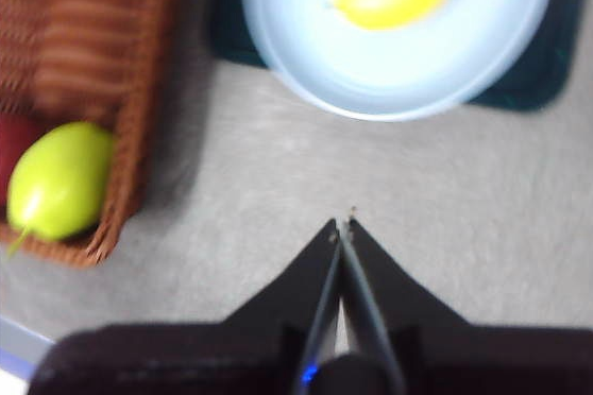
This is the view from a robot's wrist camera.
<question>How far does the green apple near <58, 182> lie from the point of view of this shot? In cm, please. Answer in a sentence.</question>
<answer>The camera sees the green apple near <58, 182> at a depth of 32.1 cm.</answer>
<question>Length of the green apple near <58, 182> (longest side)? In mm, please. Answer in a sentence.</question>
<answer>The longest visible dimension of the green apple near <58, 182> is 81 mm.</answer>
